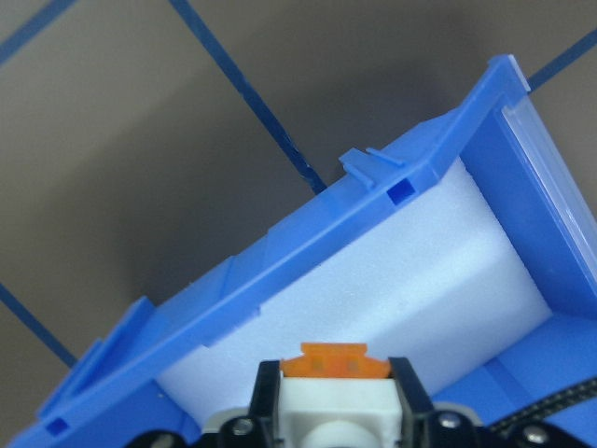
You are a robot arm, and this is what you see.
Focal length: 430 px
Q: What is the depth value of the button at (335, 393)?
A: The button at (335, 393) has a depth from the camera of 13.7 centimetres.
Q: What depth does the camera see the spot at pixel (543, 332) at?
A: From the viewpoint of this photo, the spot at pixel (543, 332) is 31.3 centimetres away.
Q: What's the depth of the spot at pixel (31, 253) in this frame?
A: Looking through the camera, the spot at pixel (31, 253) is about 31.5 centimetres away.
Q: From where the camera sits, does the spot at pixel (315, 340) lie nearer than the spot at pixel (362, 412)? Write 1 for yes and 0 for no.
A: 0
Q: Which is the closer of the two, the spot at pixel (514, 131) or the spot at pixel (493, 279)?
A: Comparing how far the spot at pixel (514, 131) and the spot at pixel (493, 279) are from the camera, the nearer is the spot at pixel (514, 131).
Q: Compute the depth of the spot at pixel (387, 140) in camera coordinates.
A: Measured from the camera, the spot at pixel (387, 140) is 31.0 centimetres away.
